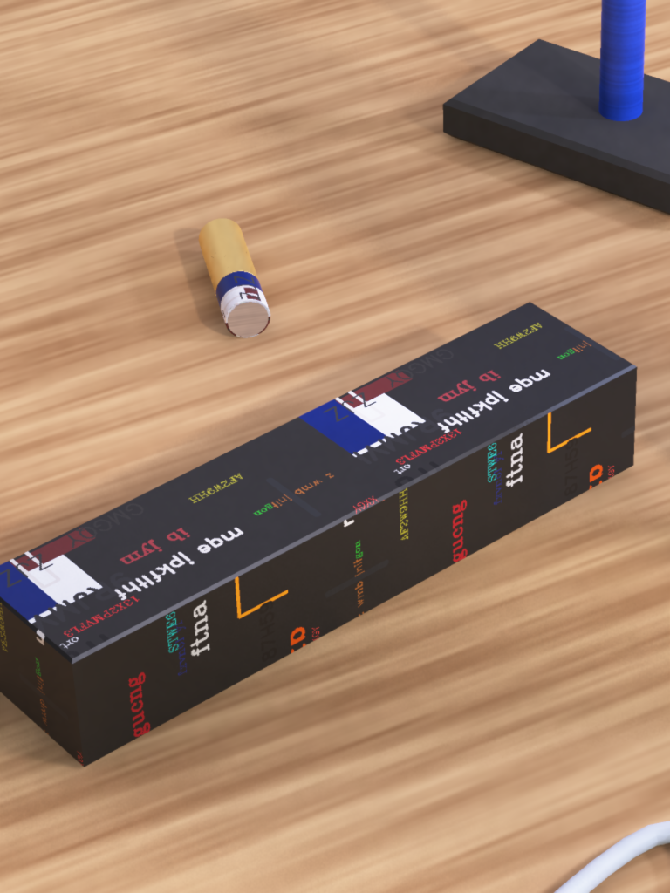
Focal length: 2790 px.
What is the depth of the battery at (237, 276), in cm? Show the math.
True size ~ 1.4 cm
Edge pixels: (213, 284), (254, 271)
Apparent size = sqrt((254 - 213)**2 + (284 - 271)**2) = 43 px
Distance = focal length * true size / apparent size = 2790 * 1.4 / 43 = 90.8 cm
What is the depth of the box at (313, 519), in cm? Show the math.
True size ~ 5.6 cm
Edge pixels: (266, 433), (364, 612)
Apparent size = sqrt((364 - 266)**2 + (612 - 433)**2) = 204 px
Distance = focal length * true size / apparent size = 2790 * 5.6 / 204 = 76.6 cm
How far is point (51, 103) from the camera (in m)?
0.996
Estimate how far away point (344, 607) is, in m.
0.753
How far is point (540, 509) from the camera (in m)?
0.790
